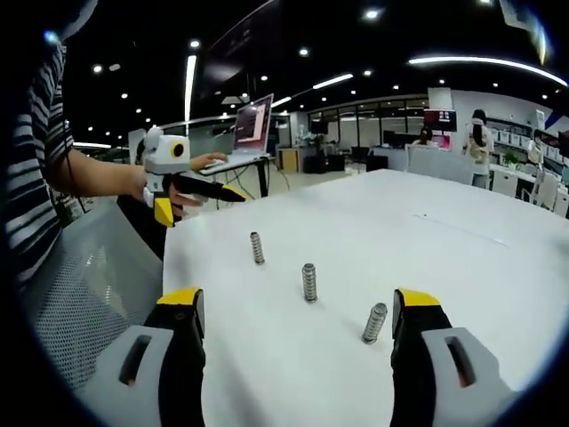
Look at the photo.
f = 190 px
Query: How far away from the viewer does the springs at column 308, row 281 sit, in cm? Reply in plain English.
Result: Measured from the camera, the springs at column 308, row 281 is 21.7 centimetres away.
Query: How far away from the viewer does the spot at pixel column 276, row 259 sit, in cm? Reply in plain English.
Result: Measured from the camera, the spot at pixel column 276, row 259 is 32.1 centimetres away.
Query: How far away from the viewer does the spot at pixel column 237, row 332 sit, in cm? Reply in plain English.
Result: Measured from the camera, the spot at pixel column 237, row 332 is 17.8 centimetres away.
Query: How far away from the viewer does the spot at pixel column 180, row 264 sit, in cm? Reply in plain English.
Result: Measured from the camera, the spot at pixel column 180, row 264 is 31.6 centimetres away.
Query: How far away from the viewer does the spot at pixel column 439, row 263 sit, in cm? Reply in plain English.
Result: Measured from the camera, the spot at pixel column 439, row 263 is 23.5 centimetres away.
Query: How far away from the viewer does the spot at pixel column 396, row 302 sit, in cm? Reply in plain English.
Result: Measured from the camera, the spot at pixel column 396, row 302 is 12.6 centimetres away.
